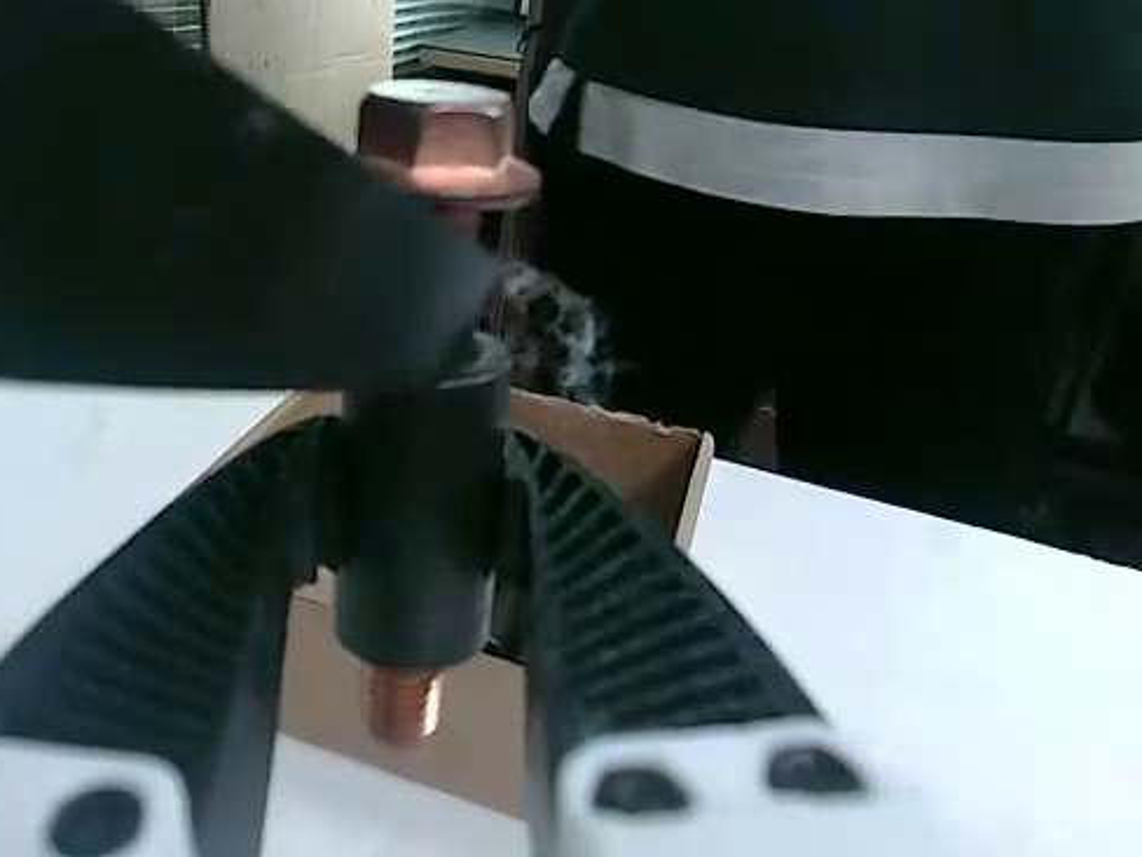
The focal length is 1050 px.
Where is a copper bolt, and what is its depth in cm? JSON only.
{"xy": [401, 703], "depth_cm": 13.9}
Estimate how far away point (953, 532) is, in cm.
44.1
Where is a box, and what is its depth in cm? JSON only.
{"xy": [656, 464], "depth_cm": 40.4}
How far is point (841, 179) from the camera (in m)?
0.566
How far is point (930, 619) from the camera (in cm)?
38.7
